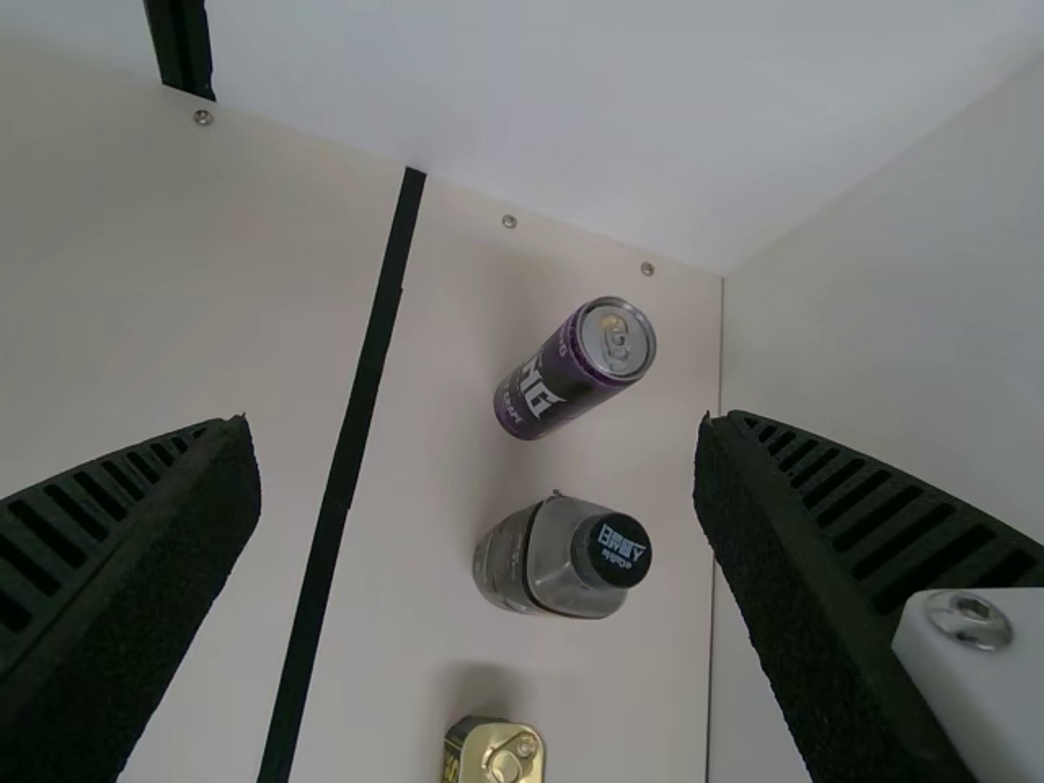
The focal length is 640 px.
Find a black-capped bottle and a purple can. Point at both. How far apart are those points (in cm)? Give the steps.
Black-capped bottle: pixel (566, 555), depth ~ 34.1 cm
Purple can: pixel (599, 351), depth ~ 38.0 cm
Offset in the image plane ~ 11.3 cm
Depth offset = 38.0 - 34.1 = 3.9 cm
Total distance = sqrt(offset in the image plane**2 + depth offset**2) = sqrt(11.3**2 + 3.9**2) = 12.0 cm
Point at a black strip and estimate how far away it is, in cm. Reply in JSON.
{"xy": [180, 28], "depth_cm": 44.5}
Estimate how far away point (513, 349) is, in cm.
53.0
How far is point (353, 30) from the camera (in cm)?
43.1
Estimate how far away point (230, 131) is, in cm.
50.1
